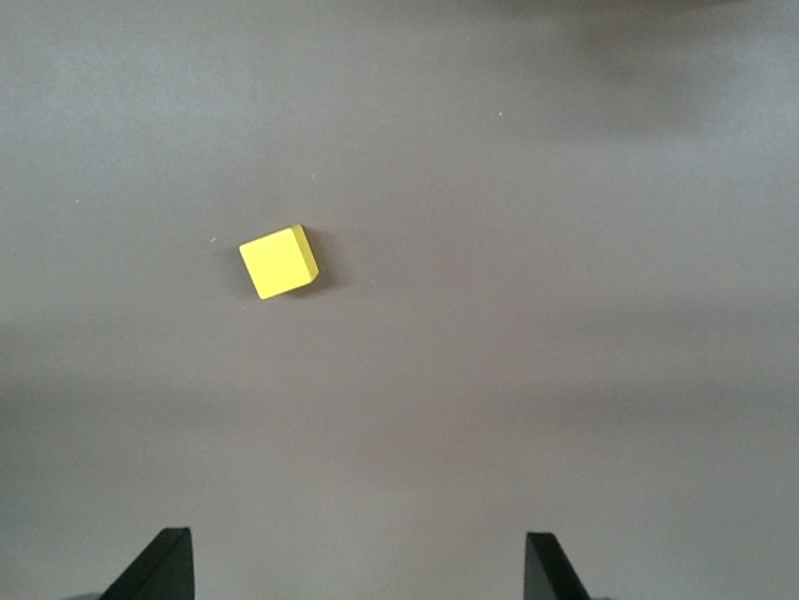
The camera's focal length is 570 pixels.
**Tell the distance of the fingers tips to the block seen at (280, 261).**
36cm away.

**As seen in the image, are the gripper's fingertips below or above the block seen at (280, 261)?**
The gripper's fingertips appear below the block seen at (280, 261) in the image.

